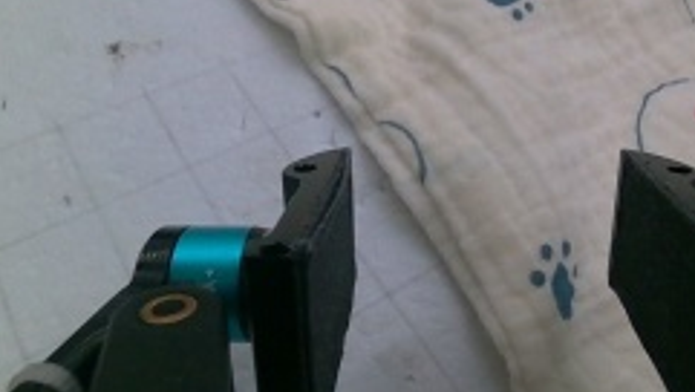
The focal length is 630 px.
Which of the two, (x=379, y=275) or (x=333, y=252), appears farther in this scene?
(x=379, y=275)

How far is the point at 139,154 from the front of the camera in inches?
5.64

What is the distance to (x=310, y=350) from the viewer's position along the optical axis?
0.072 metres

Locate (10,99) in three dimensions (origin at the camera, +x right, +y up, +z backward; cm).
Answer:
(-7.6, 2.2, -15.1)

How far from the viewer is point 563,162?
145mm

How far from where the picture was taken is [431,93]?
156 mm

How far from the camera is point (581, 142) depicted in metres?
0.149

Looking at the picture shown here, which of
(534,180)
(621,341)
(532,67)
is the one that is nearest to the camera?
(621,341)

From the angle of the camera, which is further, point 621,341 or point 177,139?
point 177,139

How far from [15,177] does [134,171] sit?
0.91 inches

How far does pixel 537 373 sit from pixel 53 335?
3.49 inches

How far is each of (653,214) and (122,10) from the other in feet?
0.465

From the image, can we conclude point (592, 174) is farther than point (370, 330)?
Yes

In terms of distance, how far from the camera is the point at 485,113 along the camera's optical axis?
0.153m

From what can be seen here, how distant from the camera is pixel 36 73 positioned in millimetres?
156

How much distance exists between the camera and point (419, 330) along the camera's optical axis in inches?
4.78

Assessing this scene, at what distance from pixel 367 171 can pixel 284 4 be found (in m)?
0.060

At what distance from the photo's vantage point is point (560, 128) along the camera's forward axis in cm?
15.1

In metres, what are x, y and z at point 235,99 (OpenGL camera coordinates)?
(-0.026, 0.023, -0.153)

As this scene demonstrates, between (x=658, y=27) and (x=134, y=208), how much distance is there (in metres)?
0.151

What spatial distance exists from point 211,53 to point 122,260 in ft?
0.195

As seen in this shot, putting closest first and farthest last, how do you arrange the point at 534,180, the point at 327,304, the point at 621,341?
the point at 327,304
the point at 621,341
the point at 534,180

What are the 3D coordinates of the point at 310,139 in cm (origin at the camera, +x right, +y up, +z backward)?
(-0.8, 1.3, -14.7)
